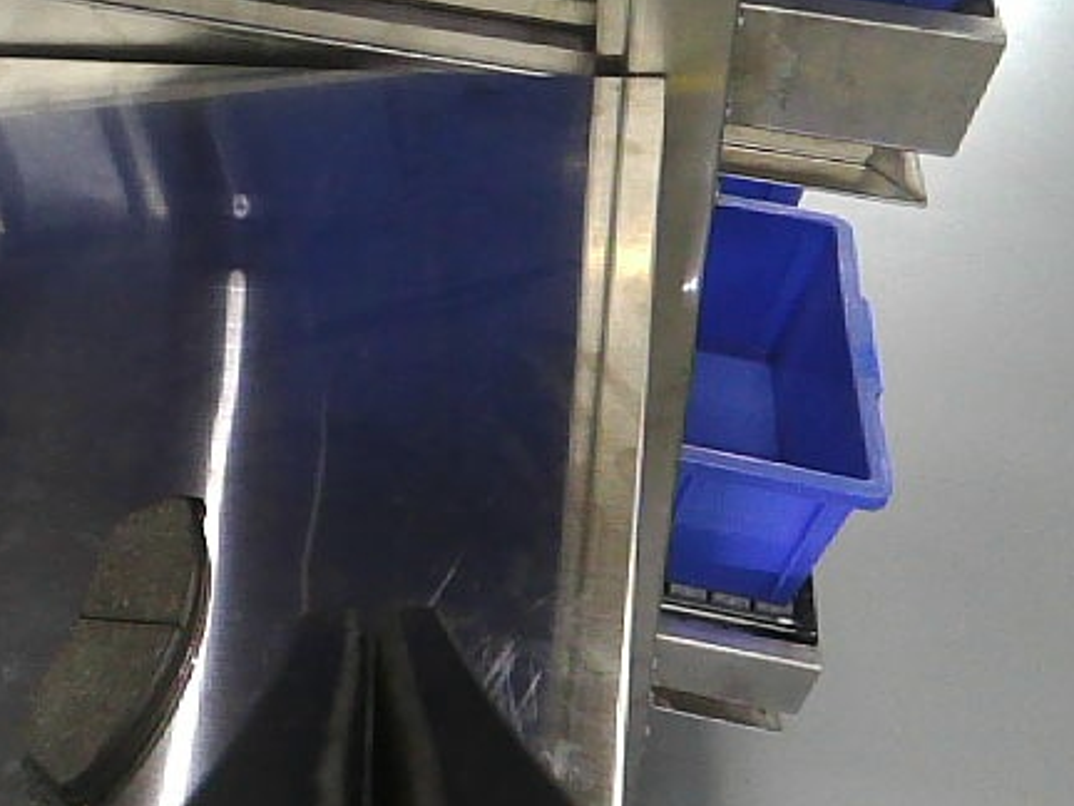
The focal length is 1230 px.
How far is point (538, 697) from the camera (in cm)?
35.4
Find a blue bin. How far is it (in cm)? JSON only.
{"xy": [747, 506], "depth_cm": 98.2}
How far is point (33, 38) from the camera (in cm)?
65.6
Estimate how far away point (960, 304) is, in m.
1.584
